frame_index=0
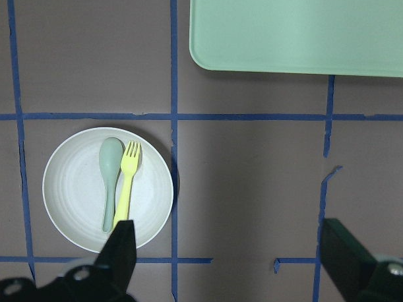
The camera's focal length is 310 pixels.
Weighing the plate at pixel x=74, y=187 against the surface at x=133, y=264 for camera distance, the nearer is the surface at x=133, y=264.
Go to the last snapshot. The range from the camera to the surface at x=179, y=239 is 51 cm.
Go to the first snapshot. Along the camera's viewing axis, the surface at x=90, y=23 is 45 cm out.
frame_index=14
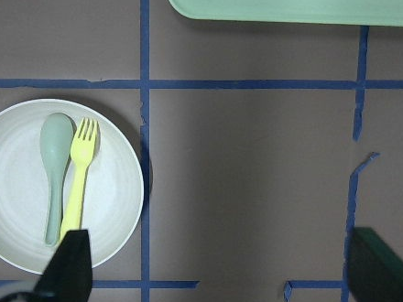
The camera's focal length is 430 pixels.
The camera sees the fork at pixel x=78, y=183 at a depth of 47 cm.
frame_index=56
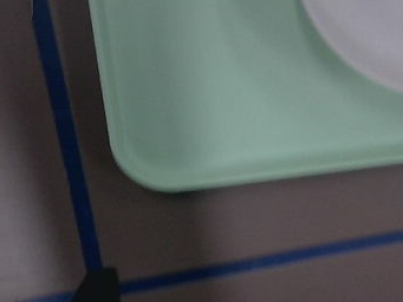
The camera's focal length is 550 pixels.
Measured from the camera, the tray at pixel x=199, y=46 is 29 cm away.
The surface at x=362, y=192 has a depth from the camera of 33 cm.
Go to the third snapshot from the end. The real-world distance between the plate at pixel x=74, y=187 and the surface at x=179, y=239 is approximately 19 cm.
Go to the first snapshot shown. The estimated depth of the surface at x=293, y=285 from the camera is 52 cm.
